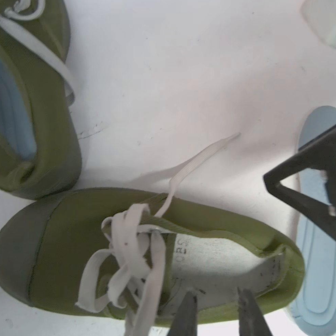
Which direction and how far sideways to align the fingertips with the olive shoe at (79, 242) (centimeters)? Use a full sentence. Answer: In the left-right direction, the olive shoe at (79, 242) is displaced from the claw by 10.3 centimeters left.
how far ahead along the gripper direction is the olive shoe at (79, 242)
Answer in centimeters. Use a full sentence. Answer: Only counting the approach direction, the olive shoe at (79, 242) is forward of the fingertip plane by 8.6 centimeters.
